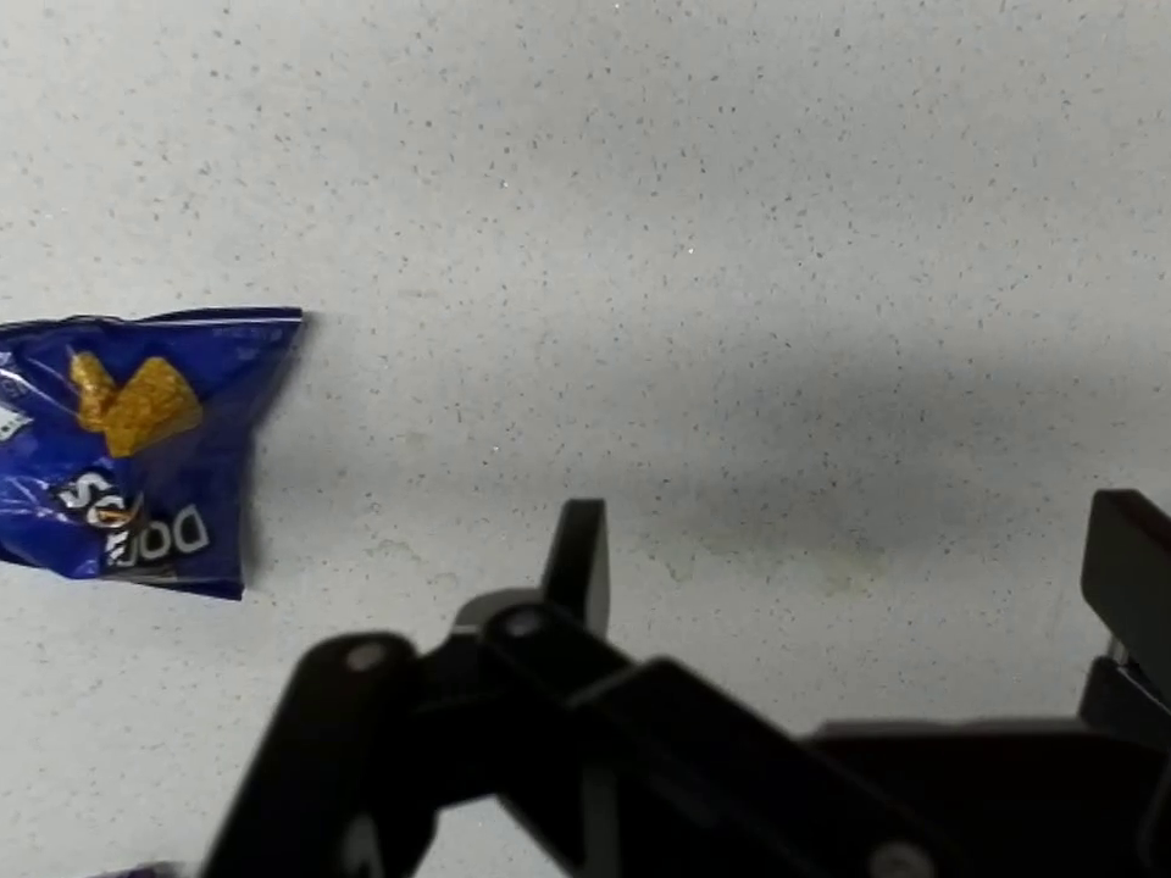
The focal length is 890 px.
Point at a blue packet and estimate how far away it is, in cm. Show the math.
Location: (172, 451)
Endpoints: (71, 578), (106, 316)
Size in the image = sqrt((106 - 71)^2 + (578 - 316)^2) = 264 px
Real size: about 10.9 cm
Distance = focal length * real size / size in the image = 890 * 10.9 / 264 = 36.7 cm
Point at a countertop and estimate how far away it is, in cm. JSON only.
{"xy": [744, 243], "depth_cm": 42.1}
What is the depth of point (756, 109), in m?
0.401
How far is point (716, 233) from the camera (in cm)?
41.8
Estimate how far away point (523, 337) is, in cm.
42.4
